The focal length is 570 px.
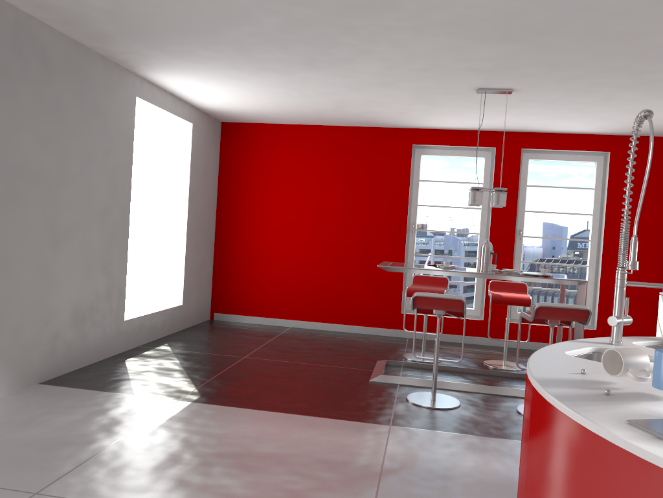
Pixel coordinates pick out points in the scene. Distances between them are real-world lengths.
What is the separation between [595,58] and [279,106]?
10.9ft

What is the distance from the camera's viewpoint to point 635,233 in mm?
2193

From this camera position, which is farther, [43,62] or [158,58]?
[158,58]

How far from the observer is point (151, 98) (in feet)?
18.5

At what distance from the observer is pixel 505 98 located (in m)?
5.36

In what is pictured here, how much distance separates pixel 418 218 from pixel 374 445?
13.7ft

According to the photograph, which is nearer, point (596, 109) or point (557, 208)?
point (596, 109)

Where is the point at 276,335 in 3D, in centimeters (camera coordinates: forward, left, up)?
(676, 65, -102)

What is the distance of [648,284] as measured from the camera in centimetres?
230

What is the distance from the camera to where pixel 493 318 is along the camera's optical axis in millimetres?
6991

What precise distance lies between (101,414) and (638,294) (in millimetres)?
5930

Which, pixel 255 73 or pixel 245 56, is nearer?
pixel 245 56

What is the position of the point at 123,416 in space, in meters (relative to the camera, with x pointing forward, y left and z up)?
(3.67, 1.33, -1.07)

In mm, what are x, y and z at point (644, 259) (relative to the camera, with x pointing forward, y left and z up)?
(6697, -3651, -125)

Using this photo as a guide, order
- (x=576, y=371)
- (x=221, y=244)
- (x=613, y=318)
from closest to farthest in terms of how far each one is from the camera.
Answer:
(x=576, y=371) → (x=613, y=318) → (x=221, y=244)

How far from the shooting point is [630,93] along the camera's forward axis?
193 inches

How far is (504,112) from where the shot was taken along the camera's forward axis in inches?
234

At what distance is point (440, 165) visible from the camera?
283 inches

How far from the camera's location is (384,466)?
3141 mm

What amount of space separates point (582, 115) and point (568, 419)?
518 centimetres

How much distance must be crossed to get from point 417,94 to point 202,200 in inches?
119

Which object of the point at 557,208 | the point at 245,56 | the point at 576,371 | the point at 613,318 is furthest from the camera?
the point at 557,208

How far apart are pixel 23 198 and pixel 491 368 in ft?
14.4
